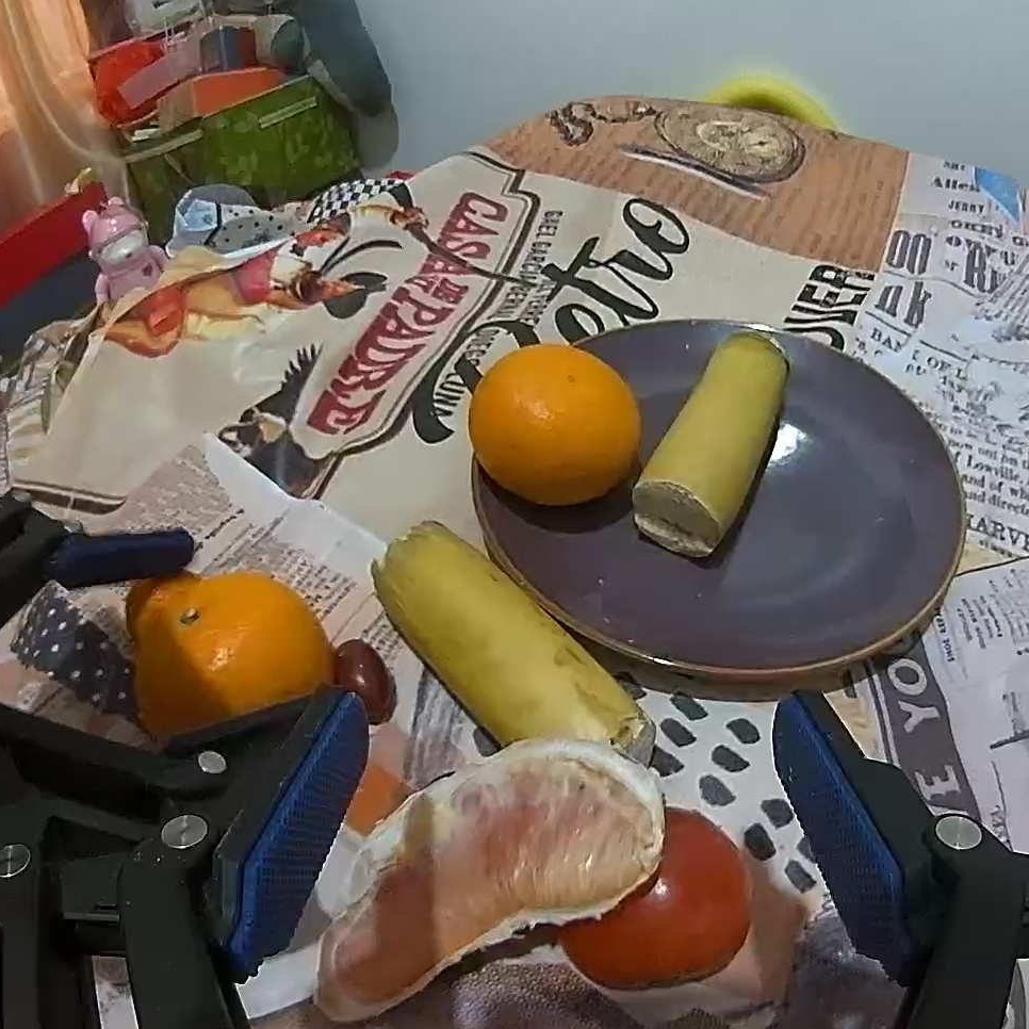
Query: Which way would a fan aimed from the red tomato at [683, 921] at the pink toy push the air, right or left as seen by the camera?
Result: left
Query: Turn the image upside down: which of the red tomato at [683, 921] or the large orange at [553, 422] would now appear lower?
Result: the large orange
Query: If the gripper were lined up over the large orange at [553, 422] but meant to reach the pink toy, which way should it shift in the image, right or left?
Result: left
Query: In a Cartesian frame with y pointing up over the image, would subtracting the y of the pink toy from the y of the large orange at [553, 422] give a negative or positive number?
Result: negative
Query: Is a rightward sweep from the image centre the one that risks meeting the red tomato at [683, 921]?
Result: yes
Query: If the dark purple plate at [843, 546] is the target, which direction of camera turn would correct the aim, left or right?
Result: right
